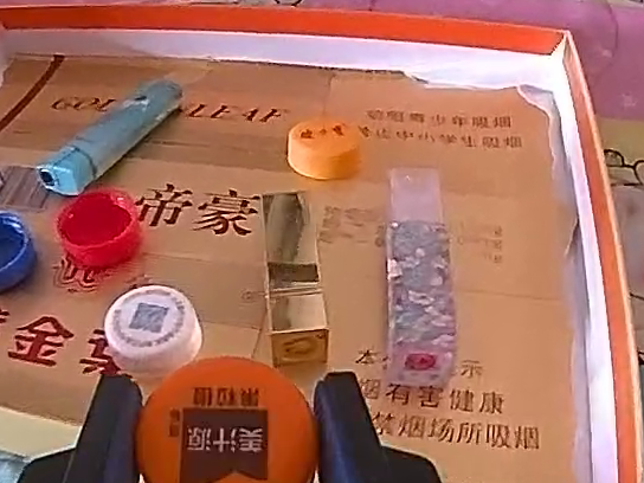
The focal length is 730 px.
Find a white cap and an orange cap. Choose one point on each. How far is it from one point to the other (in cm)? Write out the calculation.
White cap: pixel (153, 323), depth ≈ 22.2 cm
Orange cap: pixel (226, 444), depth ≈ 10.6 cm
Gap in the image plane ≈ 2.3 cm
Depth gap = 22.2 − 10.6 = 11.6 cm
Straight-line distance = √(gap in the image plane² + depth gap²) = √(2.3² + 11.6²) = 11.8 cm
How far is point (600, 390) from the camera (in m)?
0.190
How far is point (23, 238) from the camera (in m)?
0.263
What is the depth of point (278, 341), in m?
0.212
